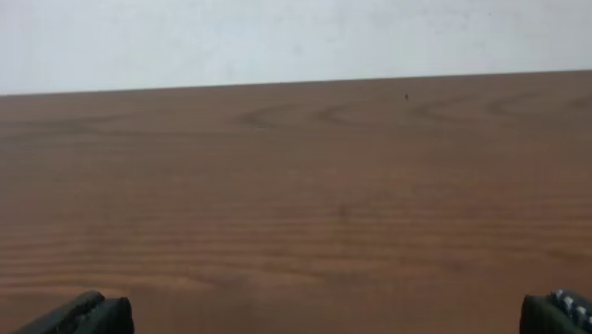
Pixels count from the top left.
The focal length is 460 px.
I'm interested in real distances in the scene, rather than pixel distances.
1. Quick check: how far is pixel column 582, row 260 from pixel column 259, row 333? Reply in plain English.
The actual distance between pixel column 582, row 260 and pixel column 259, row 333 is close to 23.2 centimeters.
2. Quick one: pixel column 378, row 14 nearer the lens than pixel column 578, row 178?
No.
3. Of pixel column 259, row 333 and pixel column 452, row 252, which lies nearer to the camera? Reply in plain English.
Comparing how far pixel column 259, row 333 and pixel column 452, row 252 are from the camera, the nearer is pixel column 259, row 333.
